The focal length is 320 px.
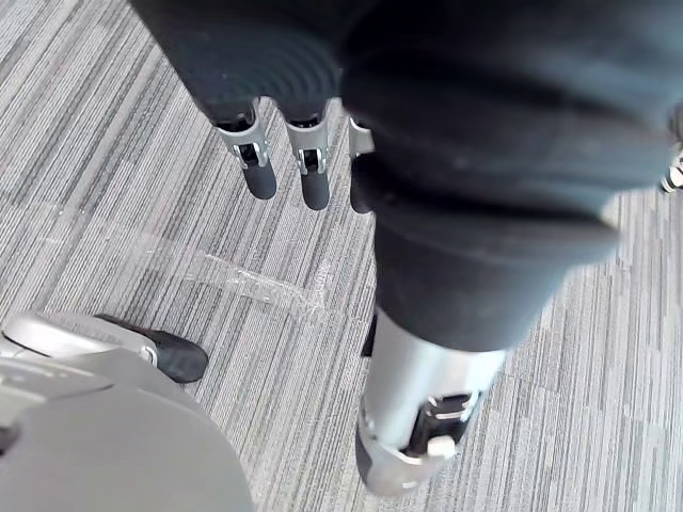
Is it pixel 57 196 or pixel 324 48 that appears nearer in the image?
pixel 324 48

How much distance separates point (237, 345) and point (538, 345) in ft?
2.591

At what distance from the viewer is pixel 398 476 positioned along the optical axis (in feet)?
0.577

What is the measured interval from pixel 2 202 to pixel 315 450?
64.8cm

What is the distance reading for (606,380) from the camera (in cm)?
101.3

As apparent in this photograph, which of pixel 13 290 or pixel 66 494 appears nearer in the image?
pixel 66 494

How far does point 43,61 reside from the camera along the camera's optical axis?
0.534 metres

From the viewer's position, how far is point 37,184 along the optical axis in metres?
0.506

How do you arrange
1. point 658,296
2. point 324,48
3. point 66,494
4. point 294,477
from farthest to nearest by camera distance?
point 658,296 > point 294,477 > point 66,494 > point 324,48

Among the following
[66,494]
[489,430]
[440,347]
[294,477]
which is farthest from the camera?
[489,430]

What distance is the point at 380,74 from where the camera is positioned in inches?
2.04

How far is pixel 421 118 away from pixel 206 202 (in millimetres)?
626

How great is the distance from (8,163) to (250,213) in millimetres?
364

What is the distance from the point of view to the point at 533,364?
88.2 cm

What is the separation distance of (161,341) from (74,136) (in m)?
0.370

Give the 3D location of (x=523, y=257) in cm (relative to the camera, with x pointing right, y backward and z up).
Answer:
(3.0, -5.8, 0.1)

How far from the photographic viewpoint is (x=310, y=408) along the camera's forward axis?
0.612 metres

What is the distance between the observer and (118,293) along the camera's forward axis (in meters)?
0.528

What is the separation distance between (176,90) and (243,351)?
506 millimetres

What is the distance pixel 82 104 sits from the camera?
1.800 feet

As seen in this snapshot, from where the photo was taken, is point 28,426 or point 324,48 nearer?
point 324,48

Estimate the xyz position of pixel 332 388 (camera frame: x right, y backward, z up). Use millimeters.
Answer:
(-38, -636, -244)

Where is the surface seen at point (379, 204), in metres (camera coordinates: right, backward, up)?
(0.005, -0.062, 0.012)
